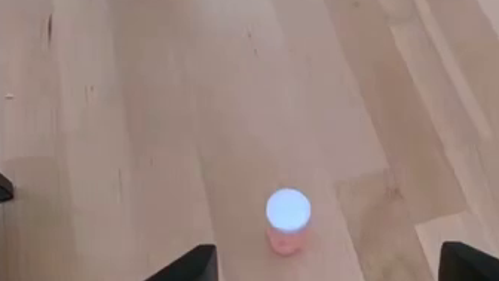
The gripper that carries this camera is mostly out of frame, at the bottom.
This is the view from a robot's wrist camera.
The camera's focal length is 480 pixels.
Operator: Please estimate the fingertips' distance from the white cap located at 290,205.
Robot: 176mm
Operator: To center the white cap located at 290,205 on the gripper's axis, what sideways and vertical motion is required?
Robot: left: 10mm, down: 56mm
